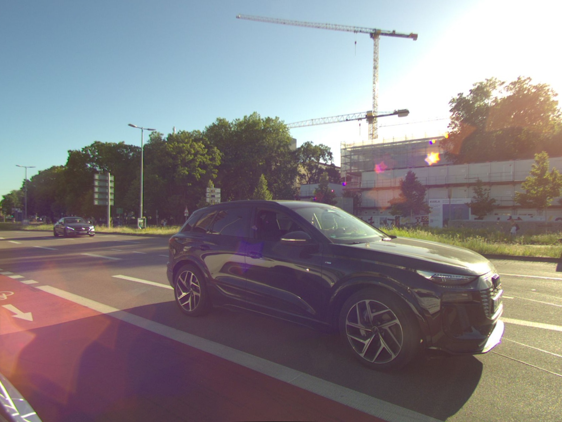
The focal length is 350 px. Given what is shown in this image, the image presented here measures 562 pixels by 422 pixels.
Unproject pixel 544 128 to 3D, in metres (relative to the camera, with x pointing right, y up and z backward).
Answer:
(34.19, 10.40, -45.78)

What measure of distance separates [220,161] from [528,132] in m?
53.4

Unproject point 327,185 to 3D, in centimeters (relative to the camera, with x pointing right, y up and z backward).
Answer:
(474, 253, -3580)

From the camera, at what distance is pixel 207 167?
65.8 meters

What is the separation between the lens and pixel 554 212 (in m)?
39.8

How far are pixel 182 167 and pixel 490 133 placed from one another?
162 ft

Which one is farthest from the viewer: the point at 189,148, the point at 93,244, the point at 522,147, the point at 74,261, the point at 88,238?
the point at 189,148

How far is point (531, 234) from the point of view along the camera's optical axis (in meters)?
24.8

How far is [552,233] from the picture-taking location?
23705 mm

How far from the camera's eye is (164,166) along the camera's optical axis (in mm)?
62934

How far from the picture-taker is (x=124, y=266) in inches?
409

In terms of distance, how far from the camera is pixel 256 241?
168 inches

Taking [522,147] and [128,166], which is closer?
[522,147]

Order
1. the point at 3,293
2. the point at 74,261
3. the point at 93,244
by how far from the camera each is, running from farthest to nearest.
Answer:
the point at 93,244, the point at 74,261, the point at 3,293

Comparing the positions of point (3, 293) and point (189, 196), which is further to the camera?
point (189, 196)

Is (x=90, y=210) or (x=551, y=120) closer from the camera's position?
(x=551, y=120)

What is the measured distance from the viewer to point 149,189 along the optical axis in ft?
198

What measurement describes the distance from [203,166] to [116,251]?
180 ft

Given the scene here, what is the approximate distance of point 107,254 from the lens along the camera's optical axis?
546 inches

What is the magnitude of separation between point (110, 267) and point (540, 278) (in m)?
10.9

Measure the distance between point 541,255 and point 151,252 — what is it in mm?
13591

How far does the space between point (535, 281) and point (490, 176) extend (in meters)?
42.2

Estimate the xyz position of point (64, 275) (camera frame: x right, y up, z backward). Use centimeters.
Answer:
(-552, -160, -886)
